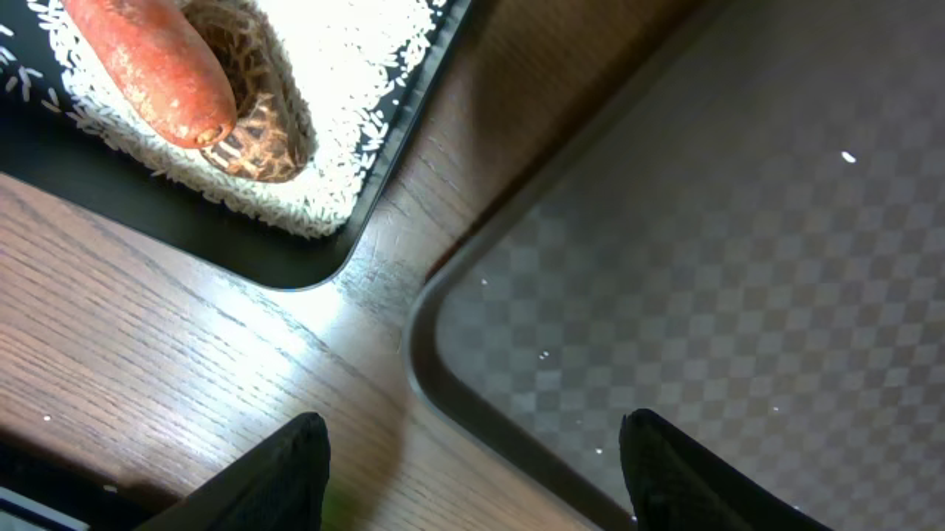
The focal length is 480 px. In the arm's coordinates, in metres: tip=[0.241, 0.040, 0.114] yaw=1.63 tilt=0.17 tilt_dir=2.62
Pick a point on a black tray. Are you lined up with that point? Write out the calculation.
Black tray: at (53, 157)
Going straight down, the gripper lands at: (447, 256)
Error right in the image ≈ -0.141 m
Error up in the image ≈ 0.045 m
Image right, in the arm's axes = (cos(yaw), sin(yaw)) = (cos(1.63), sin(1.63)) = (-0.059, 0.998)
Image up, in the arm's axes = (-sin(yaw), cos(yaw)) = (-0.998, -0.059)
Move = error right × image right + error up × image up = -0.141 × (-0.059, 0.998) + 0.045 × (-0.998, -0.059) = (-0.037, -0.143) m
New position = tip + move = (0.241, 0.040) + (-0.037, -0.143) = (0.204, -0.103) m
Distance to move = √((-0.037)² + (-0.143)²) = 0.148 m
Lined up (within 0.02 m)? 0.148 ≥ 0.02, so no
